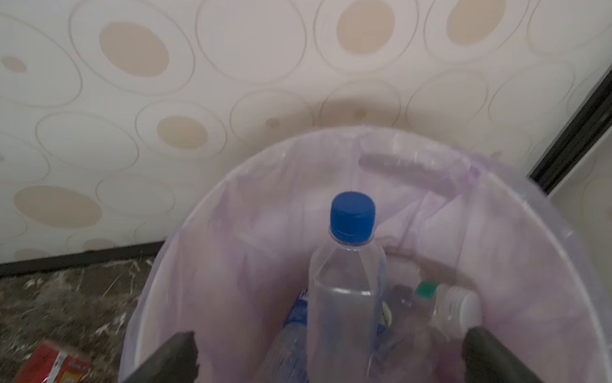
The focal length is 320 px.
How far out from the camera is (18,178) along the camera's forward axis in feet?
1.457

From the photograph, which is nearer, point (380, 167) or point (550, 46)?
point (380, 167)

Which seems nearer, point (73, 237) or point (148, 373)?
point (148, 373)

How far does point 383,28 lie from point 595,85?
30.8 centimetres

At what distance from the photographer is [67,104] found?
35.5 centimetres

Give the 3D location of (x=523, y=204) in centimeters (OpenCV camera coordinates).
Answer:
(14.9, 0.8, 20.7)

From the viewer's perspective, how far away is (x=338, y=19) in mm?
292

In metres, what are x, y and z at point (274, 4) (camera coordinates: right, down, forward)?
(-0.027, -0.159, 0.278)

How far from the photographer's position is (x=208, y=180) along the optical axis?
484 millimetres

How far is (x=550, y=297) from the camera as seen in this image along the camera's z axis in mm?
199

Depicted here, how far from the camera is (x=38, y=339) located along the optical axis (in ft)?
1.663

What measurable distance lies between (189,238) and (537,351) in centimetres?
24.6

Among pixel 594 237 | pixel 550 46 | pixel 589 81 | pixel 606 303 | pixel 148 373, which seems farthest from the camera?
pixel 594 237

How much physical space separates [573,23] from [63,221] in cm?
72.8

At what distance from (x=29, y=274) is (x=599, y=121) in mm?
878

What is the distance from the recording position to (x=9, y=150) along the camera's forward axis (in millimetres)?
404

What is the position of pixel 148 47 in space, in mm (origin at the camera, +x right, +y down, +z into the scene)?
(-149, -130, 307)

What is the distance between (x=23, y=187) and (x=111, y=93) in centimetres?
22.7

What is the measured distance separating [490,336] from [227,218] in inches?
8.11

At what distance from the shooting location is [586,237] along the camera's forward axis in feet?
1.521

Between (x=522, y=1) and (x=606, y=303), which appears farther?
(x=522, y=1)

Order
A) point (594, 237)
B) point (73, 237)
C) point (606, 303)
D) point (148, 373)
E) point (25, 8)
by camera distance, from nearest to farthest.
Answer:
point (148, 373), point (606, 303), point (25, 8), point (594, 237), point (73, 237)

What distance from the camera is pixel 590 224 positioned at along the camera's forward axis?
453 millimetres
